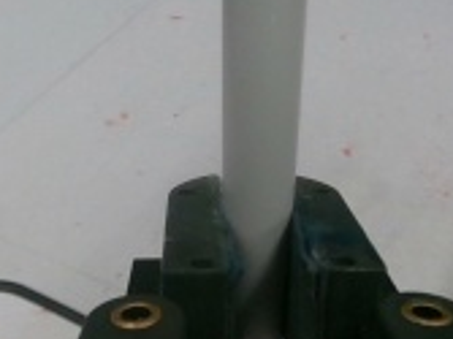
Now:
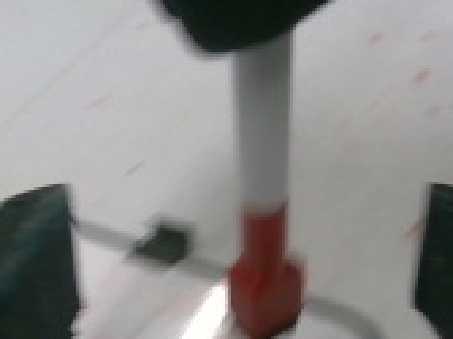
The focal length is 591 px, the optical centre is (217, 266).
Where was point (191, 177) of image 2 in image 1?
hidden
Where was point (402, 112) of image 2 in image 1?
out of view
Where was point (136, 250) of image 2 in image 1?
out of view
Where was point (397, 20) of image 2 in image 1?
out of view
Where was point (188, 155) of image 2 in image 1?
hidden
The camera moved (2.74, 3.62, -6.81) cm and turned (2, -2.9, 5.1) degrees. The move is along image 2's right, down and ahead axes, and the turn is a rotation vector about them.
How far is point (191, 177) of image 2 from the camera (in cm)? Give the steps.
In image 1: hidden, so can't triangulate
Depth by eye ≈ 24.0 cm
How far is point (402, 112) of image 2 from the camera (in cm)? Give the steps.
In image 1: out of view, so can't triangulate
Depth by eye ≈ 25.6 cm
